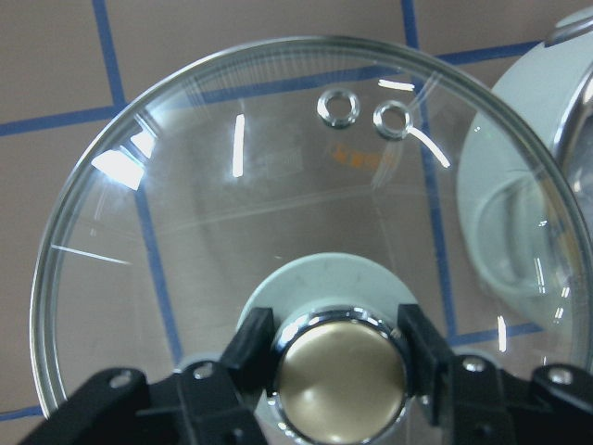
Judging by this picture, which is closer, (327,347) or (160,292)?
(327,347)

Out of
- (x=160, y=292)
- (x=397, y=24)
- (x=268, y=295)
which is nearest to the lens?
(x=268, y=295)

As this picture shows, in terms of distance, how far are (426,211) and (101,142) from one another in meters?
0.271

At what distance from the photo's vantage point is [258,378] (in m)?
0.104

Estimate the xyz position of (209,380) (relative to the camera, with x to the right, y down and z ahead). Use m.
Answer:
(-0.022, 0.037, 0.101)

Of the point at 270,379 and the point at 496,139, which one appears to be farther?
the point at 496,139

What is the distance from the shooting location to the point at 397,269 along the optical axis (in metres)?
0.381

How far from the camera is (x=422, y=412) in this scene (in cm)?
8.3

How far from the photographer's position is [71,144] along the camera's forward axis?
33.3 cm

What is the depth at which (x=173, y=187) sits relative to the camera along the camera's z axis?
32.8 cm

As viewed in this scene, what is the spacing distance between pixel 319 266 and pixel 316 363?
0.038 meters

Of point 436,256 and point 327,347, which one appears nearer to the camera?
point 327,347

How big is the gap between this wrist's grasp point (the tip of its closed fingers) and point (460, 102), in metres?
0.119

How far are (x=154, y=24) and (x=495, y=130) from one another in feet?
0.842

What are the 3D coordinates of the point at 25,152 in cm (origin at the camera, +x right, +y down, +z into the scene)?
(-21.4, -5.3, 33.1)

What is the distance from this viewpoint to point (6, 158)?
1.086 ft

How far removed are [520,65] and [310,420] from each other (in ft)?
1.052

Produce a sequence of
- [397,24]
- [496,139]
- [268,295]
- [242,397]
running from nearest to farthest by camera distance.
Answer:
[242,397]
[268,295]
[496,139]
[397,24]

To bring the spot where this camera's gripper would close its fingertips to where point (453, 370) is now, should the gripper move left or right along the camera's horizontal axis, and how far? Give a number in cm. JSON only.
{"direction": "right", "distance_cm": 2.4}

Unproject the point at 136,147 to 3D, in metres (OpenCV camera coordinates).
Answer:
(-0.077, -0.034, 0.199)

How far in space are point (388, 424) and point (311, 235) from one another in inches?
9.87

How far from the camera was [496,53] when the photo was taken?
34.1 cm

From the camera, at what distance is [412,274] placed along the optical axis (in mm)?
382

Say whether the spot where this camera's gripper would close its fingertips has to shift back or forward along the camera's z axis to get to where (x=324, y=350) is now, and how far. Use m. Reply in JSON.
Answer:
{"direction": "back", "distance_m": 0.034}

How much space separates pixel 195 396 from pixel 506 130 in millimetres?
179

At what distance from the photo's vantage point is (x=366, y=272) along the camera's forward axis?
15.5 centimetres

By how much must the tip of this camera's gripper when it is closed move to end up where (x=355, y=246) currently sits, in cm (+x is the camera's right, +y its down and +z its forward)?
(3.3, -1.7, 21.9)
